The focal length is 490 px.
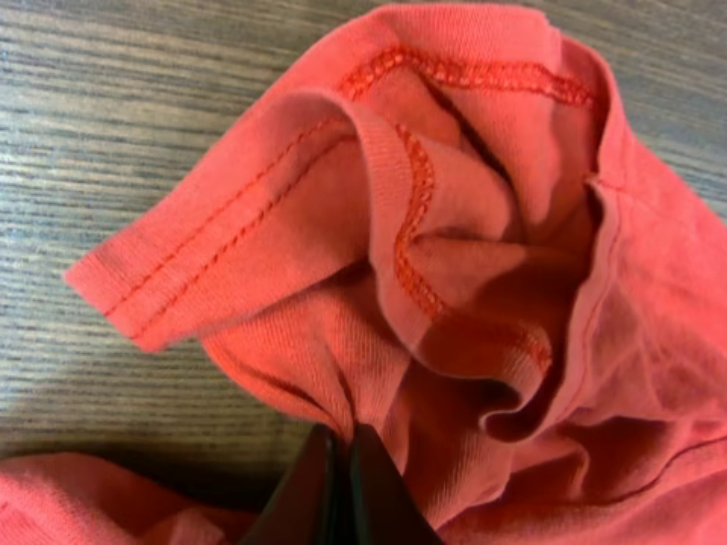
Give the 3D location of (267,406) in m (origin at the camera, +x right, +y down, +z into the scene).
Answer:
(-0.023, 0.031, 0.114)

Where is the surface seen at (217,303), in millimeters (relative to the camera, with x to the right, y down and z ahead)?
(-29, 6, 97)

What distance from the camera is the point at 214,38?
99 millimetres

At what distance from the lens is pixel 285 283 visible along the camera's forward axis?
10.0 centimetres

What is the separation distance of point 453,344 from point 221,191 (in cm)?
5.9

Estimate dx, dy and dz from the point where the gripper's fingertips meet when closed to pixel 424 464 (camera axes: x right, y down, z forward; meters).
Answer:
(0.018, 0.010, 0.018)

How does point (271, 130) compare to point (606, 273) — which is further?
point (606, 273)

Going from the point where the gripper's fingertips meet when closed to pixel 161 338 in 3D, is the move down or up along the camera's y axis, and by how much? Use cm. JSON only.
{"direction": "up", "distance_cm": 2.1}

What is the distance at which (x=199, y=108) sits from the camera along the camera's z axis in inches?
3.94

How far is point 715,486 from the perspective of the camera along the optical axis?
14.2 centimetres

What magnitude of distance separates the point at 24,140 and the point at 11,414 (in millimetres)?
55

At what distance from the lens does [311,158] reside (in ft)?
0.33

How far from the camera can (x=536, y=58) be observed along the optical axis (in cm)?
10.7

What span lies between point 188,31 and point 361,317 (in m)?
0.07

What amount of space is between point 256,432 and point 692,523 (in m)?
0.13

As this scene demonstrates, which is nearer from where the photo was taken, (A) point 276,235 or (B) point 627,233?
(A) point 276,235

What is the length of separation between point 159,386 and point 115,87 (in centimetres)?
6.3

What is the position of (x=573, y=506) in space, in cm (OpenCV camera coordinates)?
(5.3, 5.9, 12.5)

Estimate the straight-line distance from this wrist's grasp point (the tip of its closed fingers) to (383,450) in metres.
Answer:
0.02

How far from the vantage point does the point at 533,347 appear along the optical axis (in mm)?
111

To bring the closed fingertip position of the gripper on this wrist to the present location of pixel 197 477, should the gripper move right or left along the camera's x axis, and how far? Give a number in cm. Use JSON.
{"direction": "left", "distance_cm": 3.4}

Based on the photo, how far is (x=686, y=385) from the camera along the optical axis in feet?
0.43

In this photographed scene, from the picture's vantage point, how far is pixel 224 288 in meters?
0.10

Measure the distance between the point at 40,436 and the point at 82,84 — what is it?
0.07 metres
